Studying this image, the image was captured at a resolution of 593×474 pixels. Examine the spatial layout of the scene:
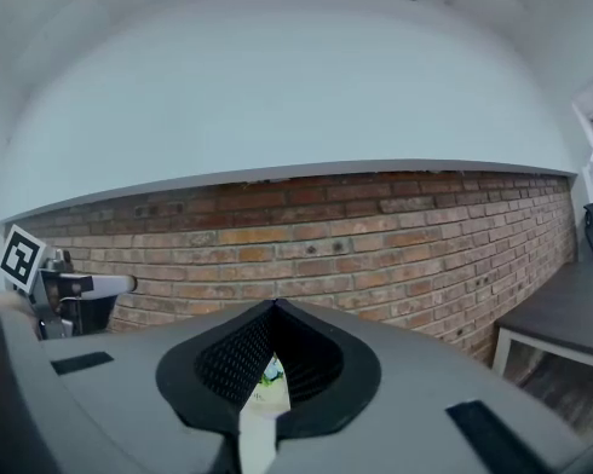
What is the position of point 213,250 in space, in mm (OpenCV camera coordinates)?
(-272, 51, 573)

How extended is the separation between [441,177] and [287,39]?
82.4cm

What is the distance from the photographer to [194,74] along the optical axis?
44.8cm

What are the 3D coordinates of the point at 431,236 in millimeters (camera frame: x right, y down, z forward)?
(496, 10, 605)

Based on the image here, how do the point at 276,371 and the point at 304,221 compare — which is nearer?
the point at 276,371

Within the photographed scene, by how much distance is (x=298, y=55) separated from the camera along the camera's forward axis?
468mm

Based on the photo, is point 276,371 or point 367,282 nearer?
point 276,371

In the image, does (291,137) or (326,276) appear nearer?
(291,137)

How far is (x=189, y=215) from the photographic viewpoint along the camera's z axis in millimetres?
573

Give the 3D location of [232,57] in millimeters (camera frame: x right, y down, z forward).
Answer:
(-224, -655, 457)

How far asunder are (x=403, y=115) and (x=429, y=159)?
163 mm

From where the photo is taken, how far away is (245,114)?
44.9 cm

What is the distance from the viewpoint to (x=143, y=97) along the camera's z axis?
43.6cm

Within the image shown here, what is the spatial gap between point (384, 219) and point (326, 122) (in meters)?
0.368

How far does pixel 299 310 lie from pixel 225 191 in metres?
0.568

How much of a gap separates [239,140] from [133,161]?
370mm

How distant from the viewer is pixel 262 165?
0.446 metres

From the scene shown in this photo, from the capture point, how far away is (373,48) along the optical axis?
48.6 centimetres

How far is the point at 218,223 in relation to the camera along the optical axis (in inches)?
22.71

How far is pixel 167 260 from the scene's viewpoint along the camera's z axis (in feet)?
1.849

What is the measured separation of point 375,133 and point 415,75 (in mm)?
396
